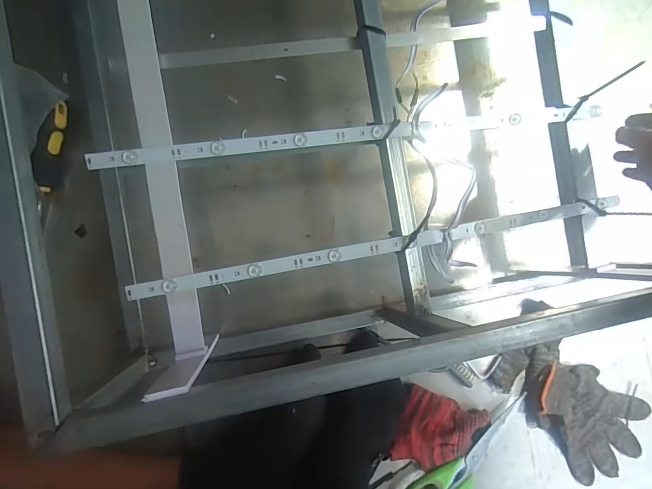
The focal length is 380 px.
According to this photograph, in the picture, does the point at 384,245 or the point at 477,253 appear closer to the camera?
the point at 384,245

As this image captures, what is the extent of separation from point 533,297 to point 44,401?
544 mm

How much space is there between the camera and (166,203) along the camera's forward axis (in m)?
0.34

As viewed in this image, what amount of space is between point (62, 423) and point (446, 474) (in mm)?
430

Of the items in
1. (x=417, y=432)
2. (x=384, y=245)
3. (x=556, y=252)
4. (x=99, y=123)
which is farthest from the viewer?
(x=556, y=252)

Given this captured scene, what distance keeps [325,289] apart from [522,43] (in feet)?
1.39

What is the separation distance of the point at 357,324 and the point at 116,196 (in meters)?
0.31

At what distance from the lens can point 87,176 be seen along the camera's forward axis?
443mm

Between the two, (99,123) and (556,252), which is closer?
(99,123)

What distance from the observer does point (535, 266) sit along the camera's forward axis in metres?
0.52

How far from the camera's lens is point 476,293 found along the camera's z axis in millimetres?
491

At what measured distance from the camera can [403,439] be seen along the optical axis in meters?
0.47

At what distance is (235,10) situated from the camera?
1.520 feet

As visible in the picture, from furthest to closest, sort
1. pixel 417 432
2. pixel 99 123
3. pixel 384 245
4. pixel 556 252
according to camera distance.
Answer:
pixel 556 252 → pixel 417 432 → pixel 99 123 → pixel 384 245

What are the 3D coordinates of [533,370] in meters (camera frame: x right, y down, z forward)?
(0.275, 0.167, 0.503)

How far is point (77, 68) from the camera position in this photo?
0.42 m

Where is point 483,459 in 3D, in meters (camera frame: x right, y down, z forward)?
(0.202, 0.276, 0.487)

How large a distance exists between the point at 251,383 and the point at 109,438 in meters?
0.09

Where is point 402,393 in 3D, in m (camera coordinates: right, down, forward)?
(0.095, 0.186, 0.472)

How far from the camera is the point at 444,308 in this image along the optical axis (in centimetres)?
50.1

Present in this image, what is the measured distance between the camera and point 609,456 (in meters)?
0.52

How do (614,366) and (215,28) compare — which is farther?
(614,366)

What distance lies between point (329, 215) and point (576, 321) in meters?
0.28
